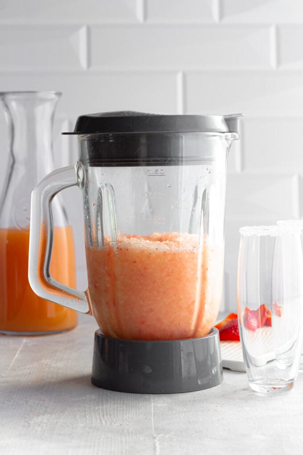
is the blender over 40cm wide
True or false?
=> false
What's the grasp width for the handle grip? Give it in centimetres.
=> 2.2
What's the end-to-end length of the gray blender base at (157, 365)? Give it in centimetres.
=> 12.2
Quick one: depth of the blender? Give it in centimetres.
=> 93.6
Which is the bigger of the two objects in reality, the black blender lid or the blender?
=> blender
